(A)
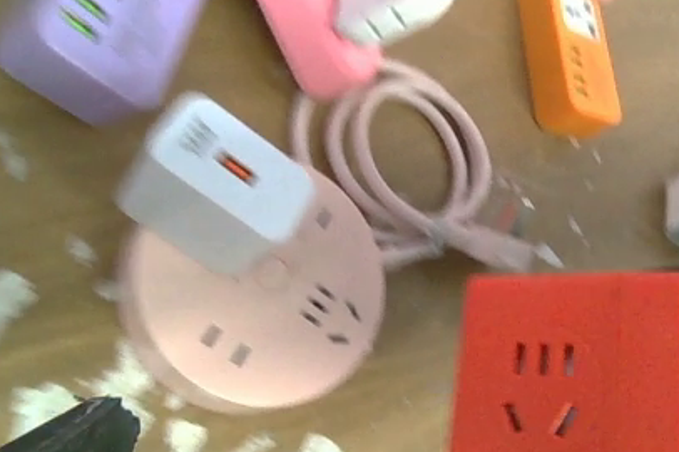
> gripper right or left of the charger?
right
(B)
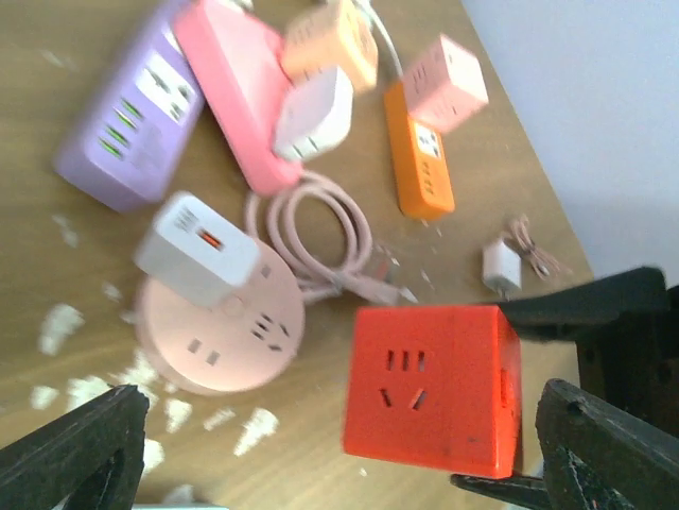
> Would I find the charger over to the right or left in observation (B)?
left
